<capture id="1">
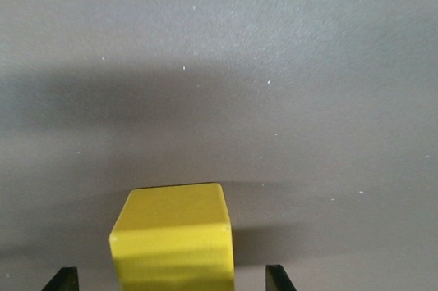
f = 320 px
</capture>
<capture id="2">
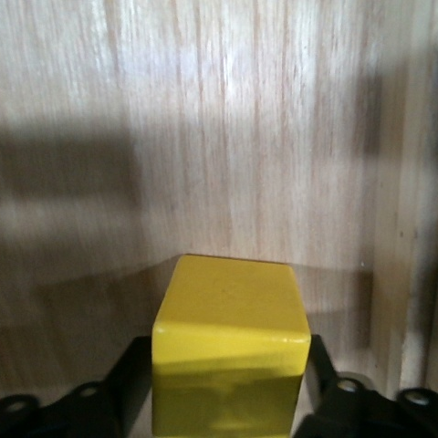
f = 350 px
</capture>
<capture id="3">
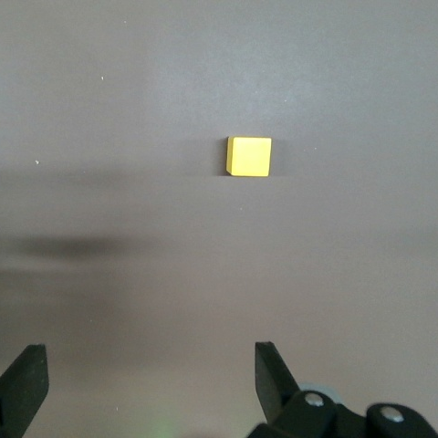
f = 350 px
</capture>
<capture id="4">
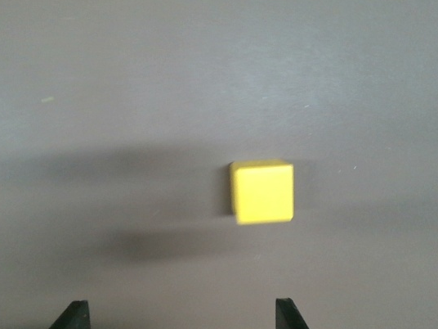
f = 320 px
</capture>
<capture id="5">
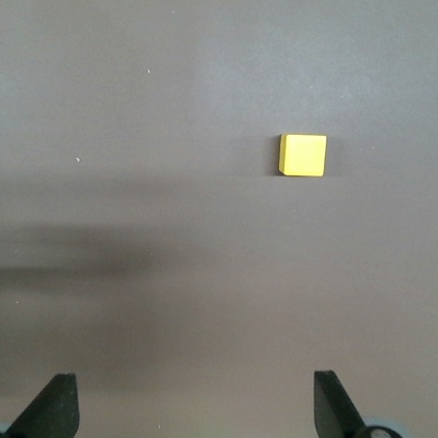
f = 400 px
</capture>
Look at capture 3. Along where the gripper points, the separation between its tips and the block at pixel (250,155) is 12.3 inches.
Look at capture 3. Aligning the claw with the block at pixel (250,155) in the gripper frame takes 4.5 inches to the right and 4.3 inches up.
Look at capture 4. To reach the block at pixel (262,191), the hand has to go right.
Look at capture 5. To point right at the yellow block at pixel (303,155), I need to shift 4.5 inches to the right and 4.5 inches up.
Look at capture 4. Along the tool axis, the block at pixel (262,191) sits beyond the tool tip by 4.6 inches.
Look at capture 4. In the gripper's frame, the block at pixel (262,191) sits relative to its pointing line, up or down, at 1.8 inches up.
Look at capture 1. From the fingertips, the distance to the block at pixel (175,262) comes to 1.3 inches.
